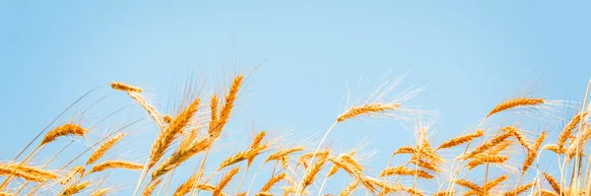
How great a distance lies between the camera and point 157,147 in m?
2.13

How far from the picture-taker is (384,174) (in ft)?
13.2

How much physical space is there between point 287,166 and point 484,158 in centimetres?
136

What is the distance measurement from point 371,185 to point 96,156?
1.49m

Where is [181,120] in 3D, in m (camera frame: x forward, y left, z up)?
(2.23, 0.44, -0.09)

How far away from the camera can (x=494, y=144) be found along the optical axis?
353cm

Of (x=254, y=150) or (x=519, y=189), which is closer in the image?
(x=254, y=150)

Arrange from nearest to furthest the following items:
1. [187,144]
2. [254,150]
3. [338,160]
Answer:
[187,144] → [254,150] → [338,160]

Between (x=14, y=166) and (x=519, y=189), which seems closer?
(x=14, y=166)

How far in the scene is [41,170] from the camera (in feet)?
7.98

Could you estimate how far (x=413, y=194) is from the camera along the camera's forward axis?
3.64 meters

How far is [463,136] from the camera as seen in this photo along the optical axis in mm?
3564

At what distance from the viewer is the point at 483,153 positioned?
3.67 m

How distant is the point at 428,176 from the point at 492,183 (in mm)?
424

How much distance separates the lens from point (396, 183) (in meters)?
3.87

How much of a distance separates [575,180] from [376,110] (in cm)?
124

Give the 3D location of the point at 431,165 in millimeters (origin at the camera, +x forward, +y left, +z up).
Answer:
(3777, -888, -442)

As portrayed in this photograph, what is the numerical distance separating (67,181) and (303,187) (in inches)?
52.1

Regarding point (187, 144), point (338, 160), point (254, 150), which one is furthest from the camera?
point (338, 160)

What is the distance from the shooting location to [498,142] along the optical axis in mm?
3537

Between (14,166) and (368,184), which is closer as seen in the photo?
(14,166)

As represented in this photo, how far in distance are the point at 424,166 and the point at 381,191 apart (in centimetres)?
51

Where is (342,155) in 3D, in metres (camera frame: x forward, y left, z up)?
(3.70, -0.30, -0.36)
